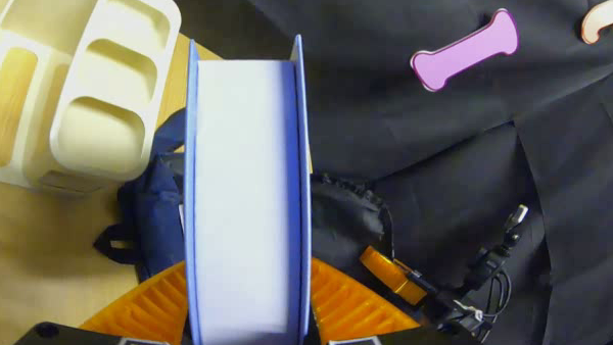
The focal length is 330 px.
**Question:** Of the two, the surface at x=202, y=67 and the surface at x=7, y=201, which one is farther back?
A) the surface at x=7, y=201
B) the surface at x=202, y=67
**Answer:** A

**Question:** Estimate the camera's range to the surface at x=393, y=33.
A) 0.330m
B) 1.126m
C) 0.609m
**Answer:** C

**Question:** Is the camera more than 0.057m away from the surface at x=245, y=315?
A) Yes
B) No
**Answer:** A

